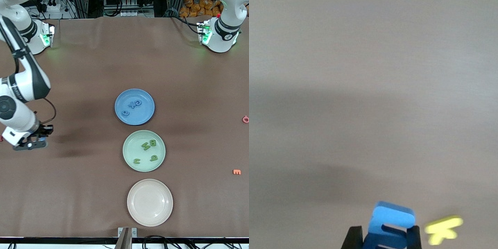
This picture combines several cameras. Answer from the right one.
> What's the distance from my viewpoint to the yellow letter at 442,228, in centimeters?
About 25 cm from the camera.
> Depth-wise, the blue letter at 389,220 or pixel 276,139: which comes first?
That would be the blue letter at 389,220.
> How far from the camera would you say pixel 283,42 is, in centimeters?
Pixel 283,42 sits about 25 cm away.
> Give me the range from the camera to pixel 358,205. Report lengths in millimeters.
Maybe 261 mm.
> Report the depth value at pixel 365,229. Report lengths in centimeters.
Estimated at 26 cm.
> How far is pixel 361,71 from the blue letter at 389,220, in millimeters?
Roughly 145 mm.
